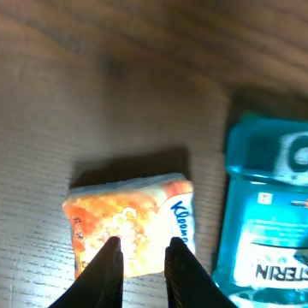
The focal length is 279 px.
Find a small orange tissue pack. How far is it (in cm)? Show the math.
Position in the image: (127, 219)
Edges: (72, 237), (193, 218)
Span in pixels = sqrt((193 - 72)^2 + (237 - 218)^2) = 122 px
Real span ≈ 6.7 cm
Depth = focal length * real span / span in pixels = 279 * 6.7 / 122 = 15.3 cm
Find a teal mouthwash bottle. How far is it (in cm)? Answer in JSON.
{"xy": [290, 214], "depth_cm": 15.1}
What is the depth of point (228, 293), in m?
0.16
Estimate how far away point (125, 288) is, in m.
0.18
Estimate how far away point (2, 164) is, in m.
0.16
